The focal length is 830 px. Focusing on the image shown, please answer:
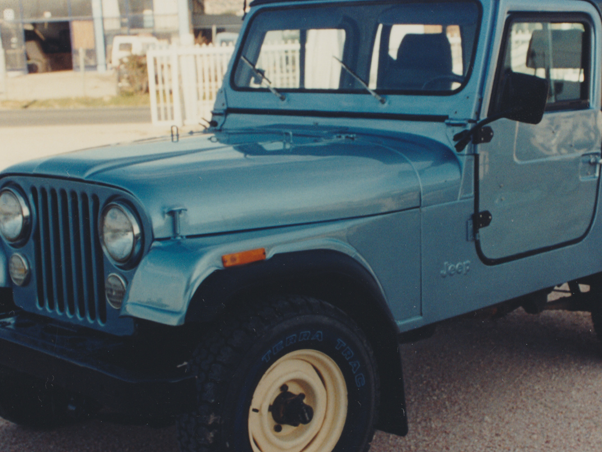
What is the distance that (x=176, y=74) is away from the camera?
1631cm

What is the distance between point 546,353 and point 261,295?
240 cm

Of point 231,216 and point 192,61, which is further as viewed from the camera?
point 192,61

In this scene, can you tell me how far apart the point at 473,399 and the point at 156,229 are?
6.71 ft

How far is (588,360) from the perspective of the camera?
452cm

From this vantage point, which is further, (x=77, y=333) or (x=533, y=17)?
(x=533, y=17)

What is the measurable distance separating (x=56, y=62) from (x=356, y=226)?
3811 centimetres

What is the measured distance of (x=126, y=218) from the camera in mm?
2749

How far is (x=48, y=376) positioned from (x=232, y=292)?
751 mm

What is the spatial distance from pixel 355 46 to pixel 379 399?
1.63 meters

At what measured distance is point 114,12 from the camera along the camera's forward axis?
35.8 meters

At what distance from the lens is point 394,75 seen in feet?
12.3

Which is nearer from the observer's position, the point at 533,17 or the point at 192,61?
the point at 533,17

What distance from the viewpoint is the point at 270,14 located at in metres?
4.23

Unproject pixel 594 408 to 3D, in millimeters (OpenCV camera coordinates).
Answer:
(1377, 855, 3864)

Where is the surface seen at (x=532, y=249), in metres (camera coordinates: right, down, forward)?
(1.03, 0.10, 3.70)

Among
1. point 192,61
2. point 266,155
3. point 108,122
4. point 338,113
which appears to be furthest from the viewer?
point 108,122

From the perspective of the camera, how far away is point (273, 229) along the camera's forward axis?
2842 millimetres

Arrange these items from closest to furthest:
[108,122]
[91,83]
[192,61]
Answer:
[192,61] → [108,122] → [91,83]

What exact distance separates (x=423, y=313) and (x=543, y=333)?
2.00 meters

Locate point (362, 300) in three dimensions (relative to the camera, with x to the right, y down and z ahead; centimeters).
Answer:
(23, 27, 307)

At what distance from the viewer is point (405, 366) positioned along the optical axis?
14.7 ft

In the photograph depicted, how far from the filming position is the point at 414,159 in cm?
329
